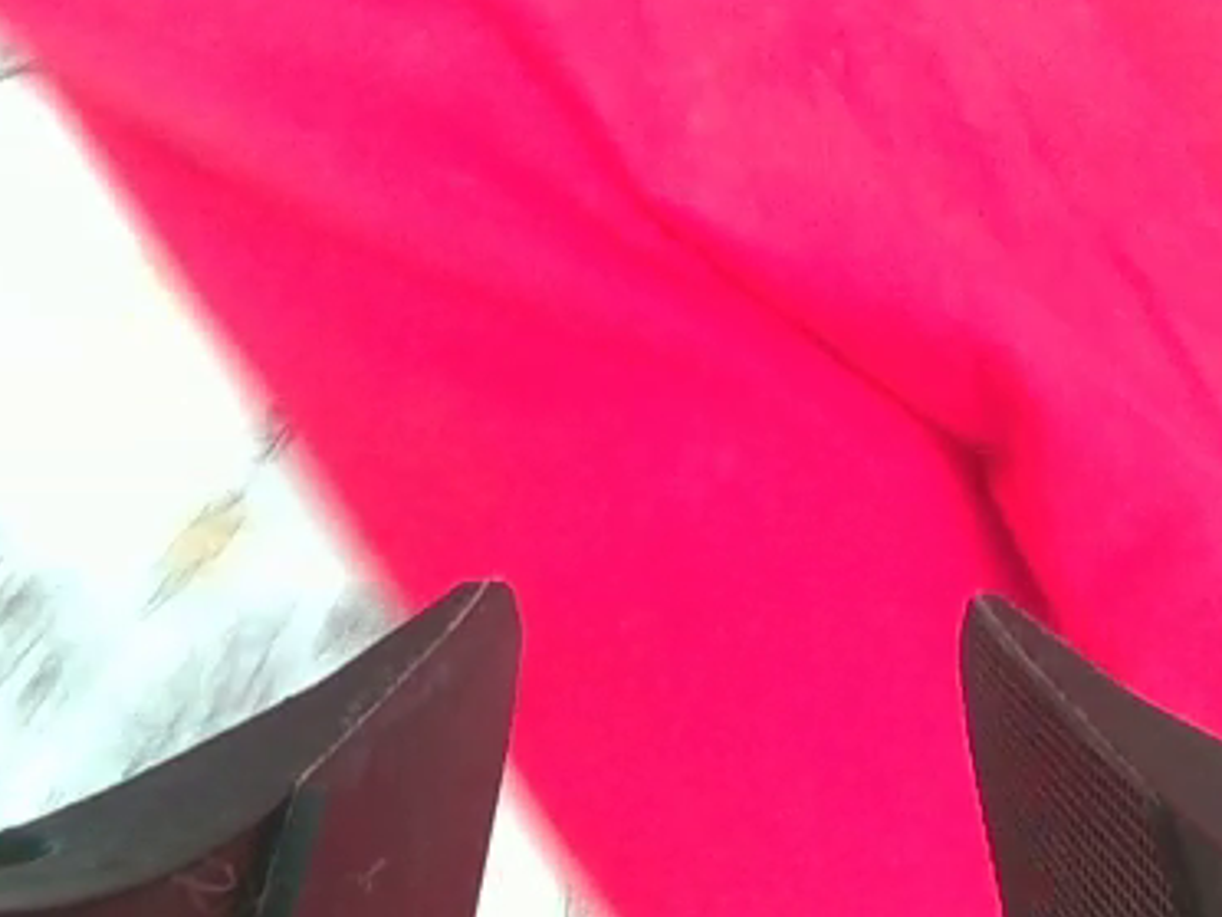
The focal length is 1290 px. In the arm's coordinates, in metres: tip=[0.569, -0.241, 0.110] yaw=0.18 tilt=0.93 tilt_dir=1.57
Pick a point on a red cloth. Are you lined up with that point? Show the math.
Red cloth: pixel (753, 146)
Spot straight below the gripper: (629, 579)
Offset right in the image ≈ 0.021 m
Offset up in the image ≈ 0.077 m
Image right, in the arm's axes = (cos(yaw), sin(yaw)) = (cos(0.18), sin(0.18)) = (0.984, 0.179)
Image up, in the arm's axes = (-sin(yaw), cos(yaw)) = (-0.179, 0.984)
Move = offset right × image right + offset up × image up = 0.021 × (0.984, 0.179) + 0.077 × (-0.179, 0.984) = (0.007, 0.080) m
New position = tip + move = (0.569, -0.241) + (0.007, 0.080) = (0.576, -0.161) m
Length of the move = √(0.007² + 0.080²) = 0.080 m
Lined up (within 0.02 m)? 0.080 ≥ 0.02, so no
